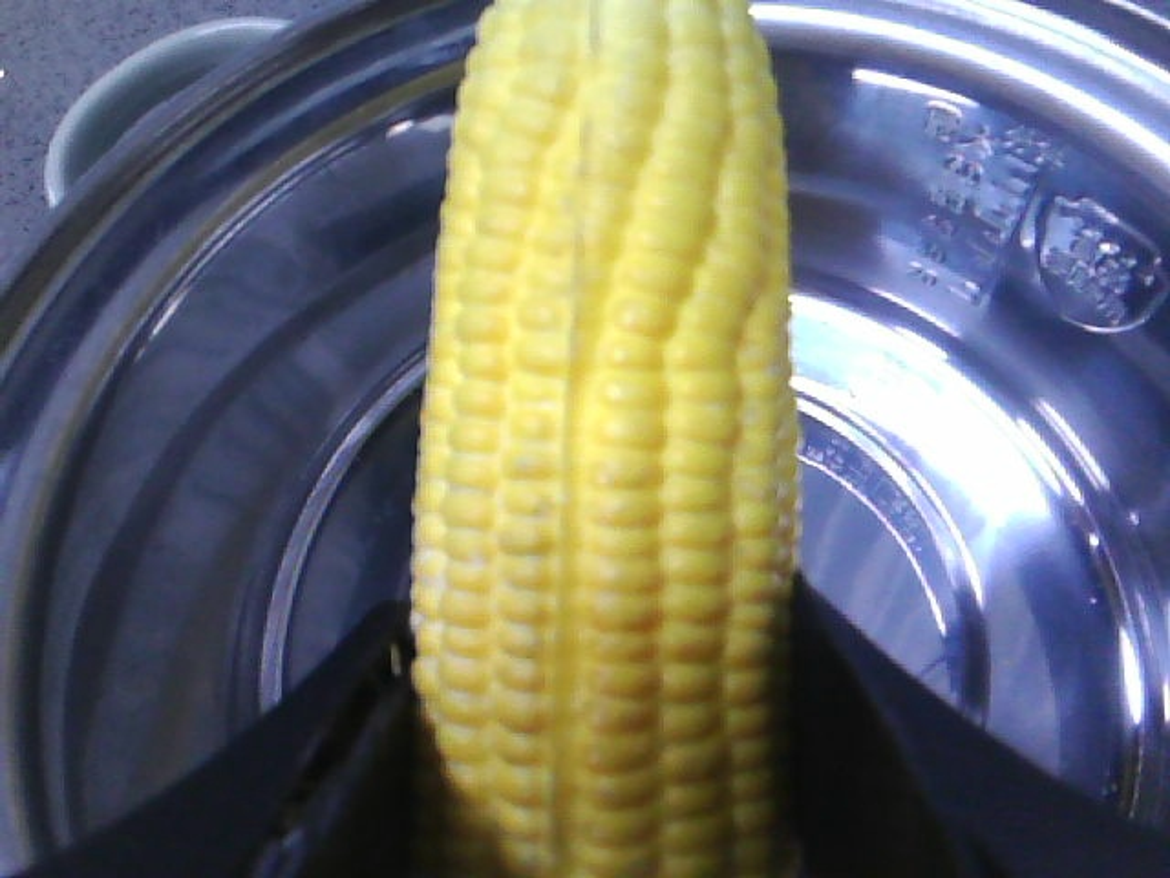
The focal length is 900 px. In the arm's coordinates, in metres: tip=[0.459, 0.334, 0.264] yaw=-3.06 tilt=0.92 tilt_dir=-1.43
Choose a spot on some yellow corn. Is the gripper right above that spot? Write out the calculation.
Yellow corn: pixel (607, 498)
Where the gripper would land: (602, 664)
Offset right in the image: about 0.004 m
Offset up in the image: about 0.007 m
Image right, in the arm's axes = (cos(yaw), sin(yaw)) = (cos(-3.06), sin(-3.06)) = (-0.997, -0.082)
Image up, in the arm's axes = (-sin(yaw), cos(yaw)) = (0.082, -0.997)
Move = offset right * image right + offset up * image up = 0.004 * (-0.997, -0.082) + 0.007 * (0.082, -0.997) = (-0.003, -0.007) m
New position = tip + move = (0.459, 0.334) + (-0.003, -0.007) = (0.456, 0.327) m
Length of the move = sqrt((-0.003)^2 + (-0.007)^2) = 0.008 m
Lined up (within 0.02 m)? 0.008 < 0.02, so yes
